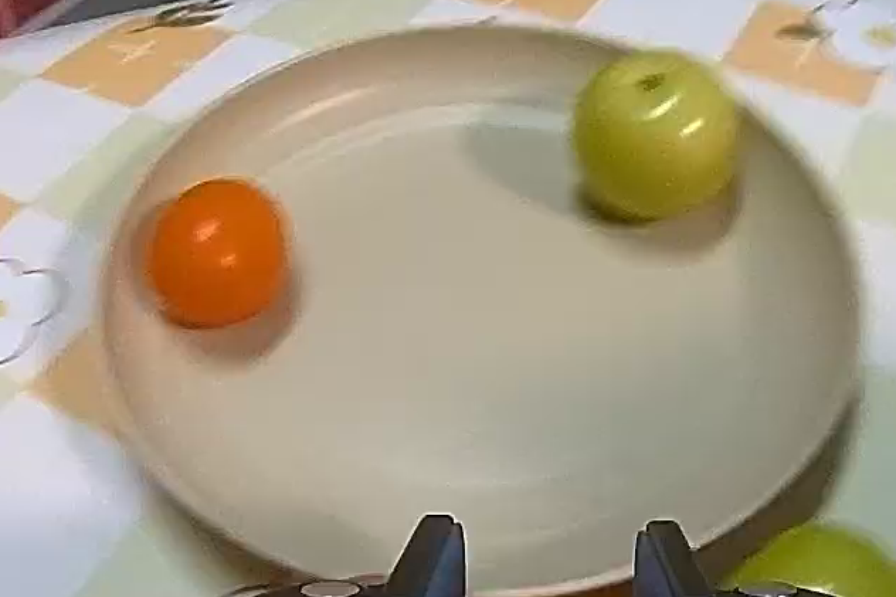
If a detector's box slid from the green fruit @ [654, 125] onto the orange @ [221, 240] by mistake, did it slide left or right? Left.
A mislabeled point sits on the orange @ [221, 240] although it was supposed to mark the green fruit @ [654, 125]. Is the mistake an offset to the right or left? Left.
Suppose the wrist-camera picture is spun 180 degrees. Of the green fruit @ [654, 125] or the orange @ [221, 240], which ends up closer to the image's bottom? The green fruit.
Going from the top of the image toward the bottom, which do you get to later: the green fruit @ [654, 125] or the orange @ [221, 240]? The orange.
